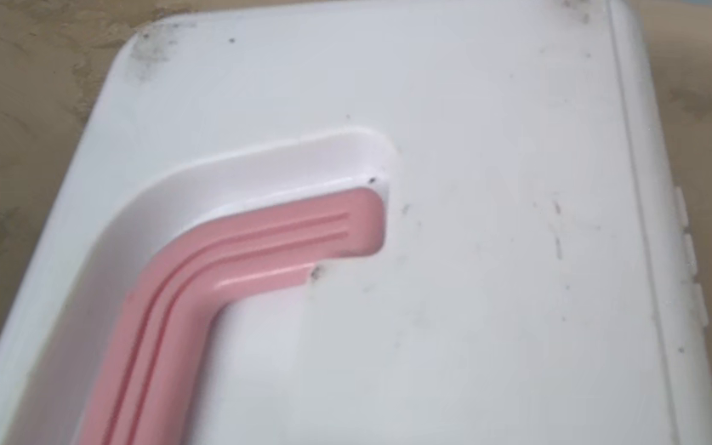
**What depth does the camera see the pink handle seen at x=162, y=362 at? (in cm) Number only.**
13.8

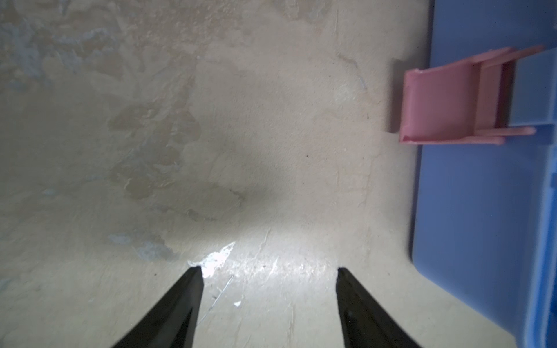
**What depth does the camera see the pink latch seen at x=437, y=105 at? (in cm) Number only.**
12.8

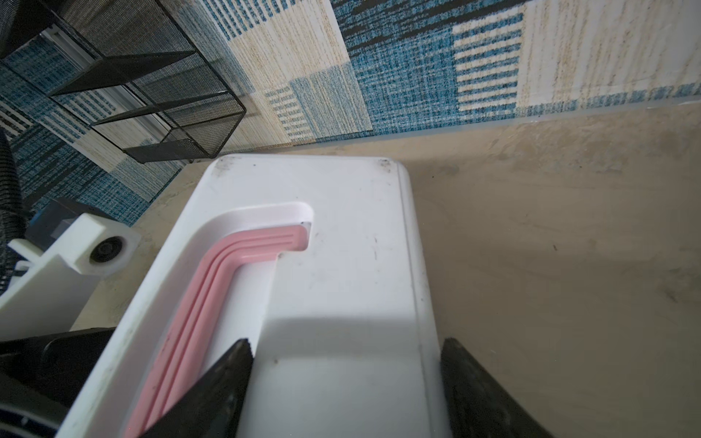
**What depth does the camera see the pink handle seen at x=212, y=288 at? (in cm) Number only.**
13.5

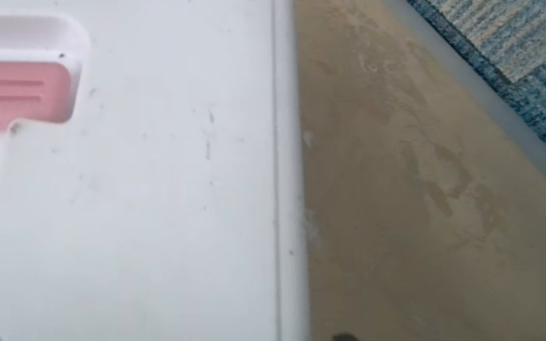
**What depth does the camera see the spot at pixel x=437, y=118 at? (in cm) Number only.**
31.2

